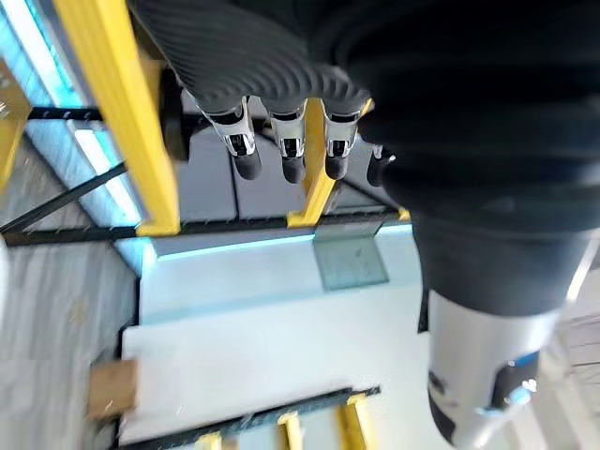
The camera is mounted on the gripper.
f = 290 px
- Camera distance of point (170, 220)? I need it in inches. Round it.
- 26 inches
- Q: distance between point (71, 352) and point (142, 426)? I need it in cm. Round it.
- 51 centimeters
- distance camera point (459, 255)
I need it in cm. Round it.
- 6 centimeters
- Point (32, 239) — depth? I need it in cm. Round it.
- 64 centimeters
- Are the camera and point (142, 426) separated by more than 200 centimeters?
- no
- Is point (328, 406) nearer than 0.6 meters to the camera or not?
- no
